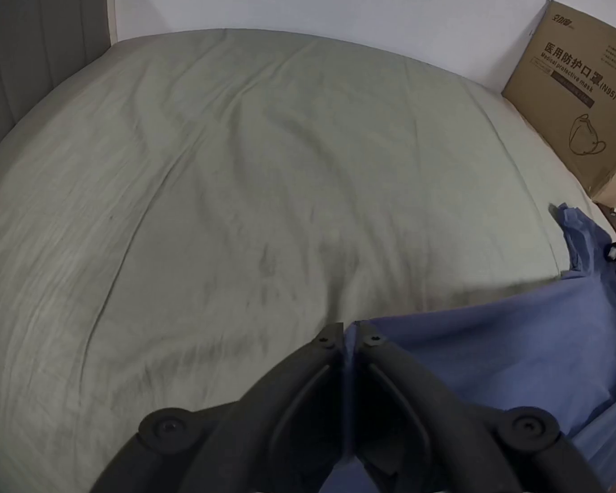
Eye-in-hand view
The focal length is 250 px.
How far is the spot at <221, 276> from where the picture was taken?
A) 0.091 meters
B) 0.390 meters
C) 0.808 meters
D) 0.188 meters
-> D
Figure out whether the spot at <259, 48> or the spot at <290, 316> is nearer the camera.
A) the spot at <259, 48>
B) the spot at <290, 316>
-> B
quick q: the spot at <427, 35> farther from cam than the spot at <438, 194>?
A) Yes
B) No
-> A
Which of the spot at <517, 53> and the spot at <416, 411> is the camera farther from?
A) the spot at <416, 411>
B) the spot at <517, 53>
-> B
